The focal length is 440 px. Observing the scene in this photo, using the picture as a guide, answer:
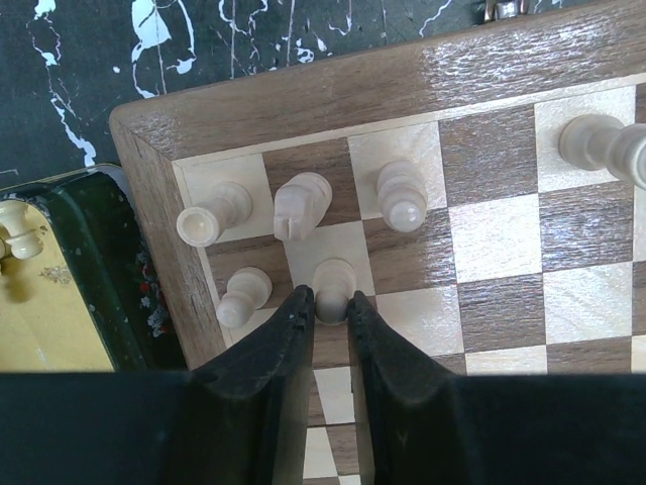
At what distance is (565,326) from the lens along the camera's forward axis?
0.523 ft

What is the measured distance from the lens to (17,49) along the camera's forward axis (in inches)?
7.03

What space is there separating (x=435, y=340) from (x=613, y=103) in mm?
101

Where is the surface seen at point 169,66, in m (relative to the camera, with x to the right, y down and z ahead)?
(-0.060, -0.069, 0.173)

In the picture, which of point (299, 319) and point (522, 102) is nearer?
point (299, 319)

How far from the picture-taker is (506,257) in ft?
0.51

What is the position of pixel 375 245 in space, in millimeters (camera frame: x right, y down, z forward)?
(19, 1, 159)

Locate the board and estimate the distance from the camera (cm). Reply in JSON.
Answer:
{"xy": [562, 52], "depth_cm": 13.2}

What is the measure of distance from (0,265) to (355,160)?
0.586 ft

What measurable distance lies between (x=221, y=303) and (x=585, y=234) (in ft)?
0.42

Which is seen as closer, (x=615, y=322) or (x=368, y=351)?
(x=368, y=351)

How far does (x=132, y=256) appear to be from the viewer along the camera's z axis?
0.566 ft

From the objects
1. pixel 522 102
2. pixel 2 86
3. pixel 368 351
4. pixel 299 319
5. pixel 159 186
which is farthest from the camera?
pixel 2 86

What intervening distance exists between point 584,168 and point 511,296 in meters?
0.05

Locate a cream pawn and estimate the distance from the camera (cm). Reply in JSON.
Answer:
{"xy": [332, 284], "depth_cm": 14.5}

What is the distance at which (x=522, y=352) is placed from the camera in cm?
16.5

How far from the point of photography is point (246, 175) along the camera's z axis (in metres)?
0.16

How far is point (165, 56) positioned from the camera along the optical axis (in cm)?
17.2

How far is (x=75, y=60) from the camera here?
0.581 feet
